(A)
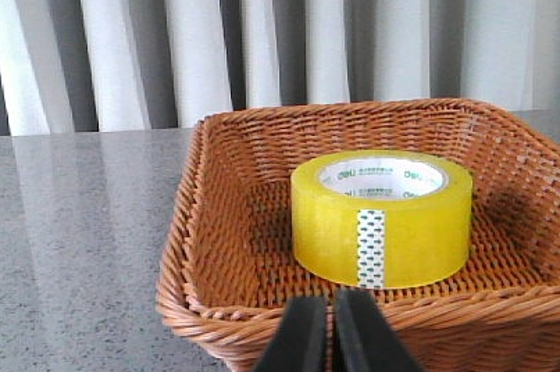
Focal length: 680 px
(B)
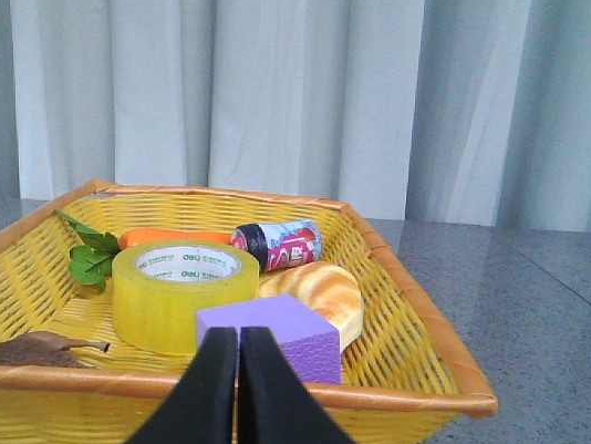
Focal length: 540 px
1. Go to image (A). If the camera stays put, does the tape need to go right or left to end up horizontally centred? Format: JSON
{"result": "left"}
